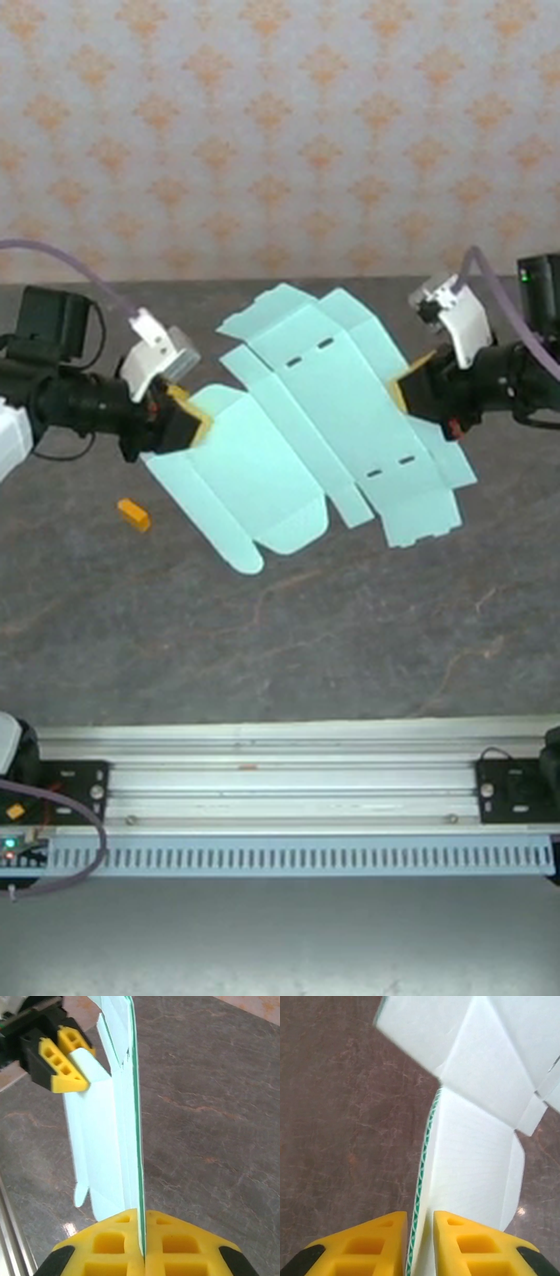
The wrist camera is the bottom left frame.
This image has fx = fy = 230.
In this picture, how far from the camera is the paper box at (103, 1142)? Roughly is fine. 27 centimeters
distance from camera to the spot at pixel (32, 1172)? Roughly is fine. 51 centimeters
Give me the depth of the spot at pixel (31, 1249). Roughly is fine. 43 centimeters
